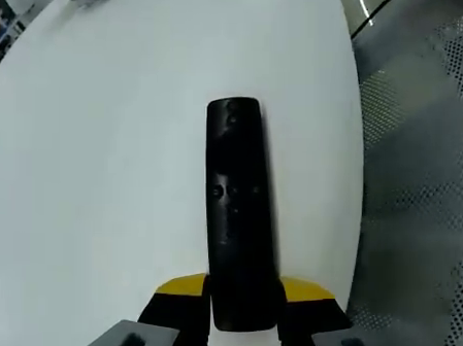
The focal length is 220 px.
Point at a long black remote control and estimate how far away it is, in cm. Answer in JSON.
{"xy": [246, 288], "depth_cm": 10.1}
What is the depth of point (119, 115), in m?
0.169
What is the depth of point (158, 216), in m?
0.140
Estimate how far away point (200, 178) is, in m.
0.148
